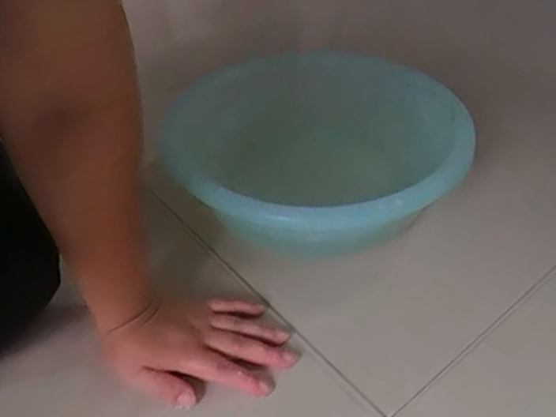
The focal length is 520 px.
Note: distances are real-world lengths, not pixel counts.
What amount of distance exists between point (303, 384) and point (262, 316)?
0.240ft

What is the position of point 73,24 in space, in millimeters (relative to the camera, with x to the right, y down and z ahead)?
(-121, -108, 308)

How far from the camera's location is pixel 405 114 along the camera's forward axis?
2.043 ft

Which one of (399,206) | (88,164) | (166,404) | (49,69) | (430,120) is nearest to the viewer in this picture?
(49,69)

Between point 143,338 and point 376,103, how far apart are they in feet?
1.277

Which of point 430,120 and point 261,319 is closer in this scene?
point 261,319

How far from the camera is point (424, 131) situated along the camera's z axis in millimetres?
586

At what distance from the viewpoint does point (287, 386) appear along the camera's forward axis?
1.399 feet

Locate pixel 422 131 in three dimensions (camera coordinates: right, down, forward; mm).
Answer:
(161, -86, 584)

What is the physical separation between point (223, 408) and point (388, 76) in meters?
0.448

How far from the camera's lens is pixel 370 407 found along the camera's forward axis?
16.17 inches

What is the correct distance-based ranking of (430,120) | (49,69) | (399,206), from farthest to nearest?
(430,120) → (399,206) → (49,69)

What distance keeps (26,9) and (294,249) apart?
0.293 meters

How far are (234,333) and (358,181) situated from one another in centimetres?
27.0

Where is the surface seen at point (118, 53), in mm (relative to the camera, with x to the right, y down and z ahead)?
(-99, -97, 325)

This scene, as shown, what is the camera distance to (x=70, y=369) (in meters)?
0.430

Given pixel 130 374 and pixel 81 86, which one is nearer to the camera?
pixel 81 86

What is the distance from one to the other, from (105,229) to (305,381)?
0.662 ft

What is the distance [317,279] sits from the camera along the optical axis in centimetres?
52.6

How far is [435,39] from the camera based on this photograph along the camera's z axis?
601mm

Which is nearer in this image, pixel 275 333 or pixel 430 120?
pixel 275 333

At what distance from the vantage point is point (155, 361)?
41.6 cm

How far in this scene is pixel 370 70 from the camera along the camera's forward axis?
0.667m
